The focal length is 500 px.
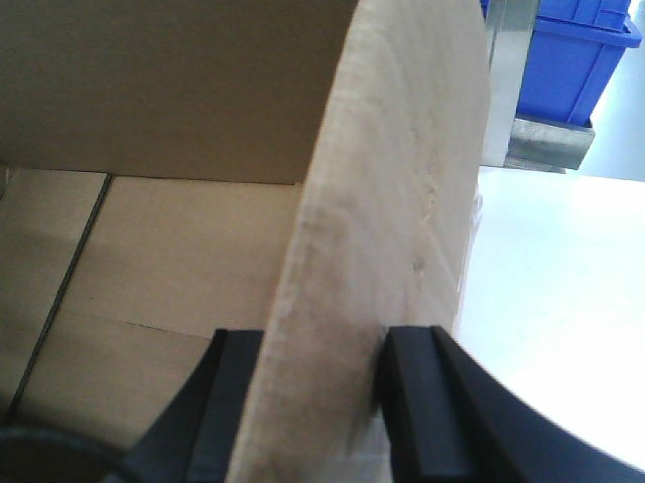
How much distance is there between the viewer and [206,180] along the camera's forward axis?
381 mm

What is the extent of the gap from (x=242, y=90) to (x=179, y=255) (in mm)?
182

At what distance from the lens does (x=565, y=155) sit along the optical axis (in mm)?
831

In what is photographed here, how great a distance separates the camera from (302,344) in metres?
0.080

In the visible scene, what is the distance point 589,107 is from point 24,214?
78.1 centimetres

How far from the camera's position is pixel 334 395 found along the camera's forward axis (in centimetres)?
8.8

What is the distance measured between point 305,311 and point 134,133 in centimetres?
29.2

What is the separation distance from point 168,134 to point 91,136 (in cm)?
8.0

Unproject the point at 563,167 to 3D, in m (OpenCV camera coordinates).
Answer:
(0.401, -0.096, 0.843)

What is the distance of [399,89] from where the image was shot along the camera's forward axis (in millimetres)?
112

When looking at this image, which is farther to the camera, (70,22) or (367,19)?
(70,22)

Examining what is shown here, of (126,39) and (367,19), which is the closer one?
(367,19)

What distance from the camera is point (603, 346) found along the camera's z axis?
0.527 metres

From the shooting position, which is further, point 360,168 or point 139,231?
point 139,231

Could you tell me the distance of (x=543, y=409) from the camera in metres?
0.476

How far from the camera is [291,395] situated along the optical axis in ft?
0.256

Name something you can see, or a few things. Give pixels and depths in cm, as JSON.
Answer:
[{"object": "blue plastic bin", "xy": [573, 60], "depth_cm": 76.0}]

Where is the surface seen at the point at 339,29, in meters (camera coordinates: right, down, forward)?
(0.007, -0.087, 0.225)
